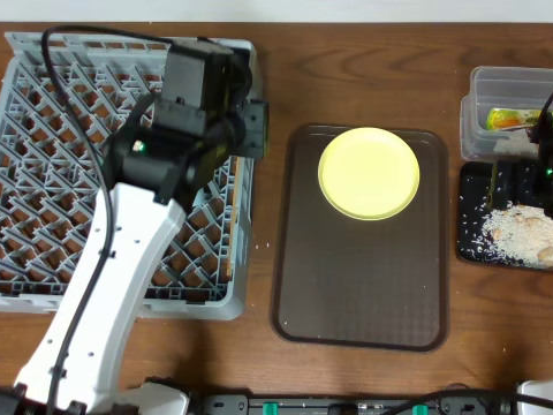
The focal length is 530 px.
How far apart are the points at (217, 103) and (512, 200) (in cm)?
40.1
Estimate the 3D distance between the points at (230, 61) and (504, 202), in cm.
40.8
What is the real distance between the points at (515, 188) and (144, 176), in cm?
46.6
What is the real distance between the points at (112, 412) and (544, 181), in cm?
54.4
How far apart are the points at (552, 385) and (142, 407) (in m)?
0.45
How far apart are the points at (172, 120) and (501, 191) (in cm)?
43.7
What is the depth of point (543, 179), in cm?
65.3
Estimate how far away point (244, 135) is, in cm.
60.9
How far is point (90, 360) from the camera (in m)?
0.40
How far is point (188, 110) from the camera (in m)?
0.48
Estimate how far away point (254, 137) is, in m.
0.61
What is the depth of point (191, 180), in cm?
45.1
